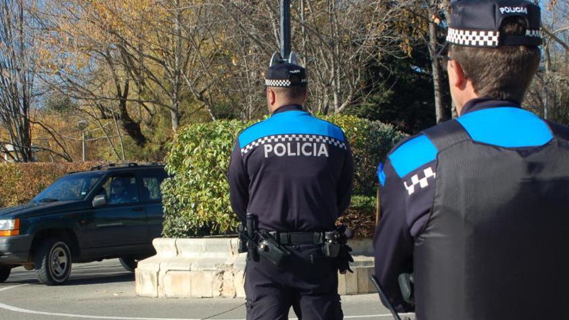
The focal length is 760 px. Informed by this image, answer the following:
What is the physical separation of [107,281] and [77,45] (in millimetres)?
11566

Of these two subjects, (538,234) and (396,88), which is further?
(396,88)

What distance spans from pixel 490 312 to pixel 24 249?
35.0ft

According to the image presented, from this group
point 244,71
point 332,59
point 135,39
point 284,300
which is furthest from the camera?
point 135,39

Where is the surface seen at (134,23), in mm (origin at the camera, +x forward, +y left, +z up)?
(21316, 4180, 3821)

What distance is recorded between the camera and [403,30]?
682 inches

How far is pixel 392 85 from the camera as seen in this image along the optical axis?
23.6 m

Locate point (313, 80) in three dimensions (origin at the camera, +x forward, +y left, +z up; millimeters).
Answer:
(16769, -640, 1757)

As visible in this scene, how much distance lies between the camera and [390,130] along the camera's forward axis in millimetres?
12287

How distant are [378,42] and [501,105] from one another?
14836 mm

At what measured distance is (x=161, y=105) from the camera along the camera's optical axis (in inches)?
980

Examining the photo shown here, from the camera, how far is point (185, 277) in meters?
9.67

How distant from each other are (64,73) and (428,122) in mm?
12284

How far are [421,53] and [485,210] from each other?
76.8 feet

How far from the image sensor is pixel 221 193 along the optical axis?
33.5ft

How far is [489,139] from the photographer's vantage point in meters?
2.23

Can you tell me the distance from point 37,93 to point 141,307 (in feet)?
60.5

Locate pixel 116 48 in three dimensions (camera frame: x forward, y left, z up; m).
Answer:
(23.05, 5.07, 3.38)

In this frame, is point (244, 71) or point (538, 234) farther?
point (244, 71)

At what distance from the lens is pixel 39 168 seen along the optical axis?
2222cm

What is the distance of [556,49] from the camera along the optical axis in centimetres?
3185

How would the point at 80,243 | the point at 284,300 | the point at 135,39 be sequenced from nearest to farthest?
the point at 284,300, the point at 80,243, the point at 135,39

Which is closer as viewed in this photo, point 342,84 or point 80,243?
point 80,243
